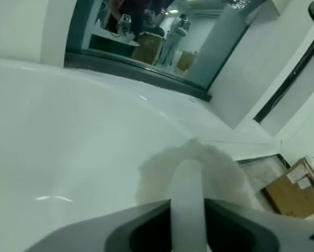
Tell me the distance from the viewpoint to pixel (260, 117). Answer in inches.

42.8 in

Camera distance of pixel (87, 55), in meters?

0.533 m

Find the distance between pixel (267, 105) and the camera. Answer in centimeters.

101.0 cm

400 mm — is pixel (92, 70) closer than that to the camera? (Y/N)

N

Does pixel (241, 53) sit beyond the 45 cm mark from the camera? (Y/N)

Y

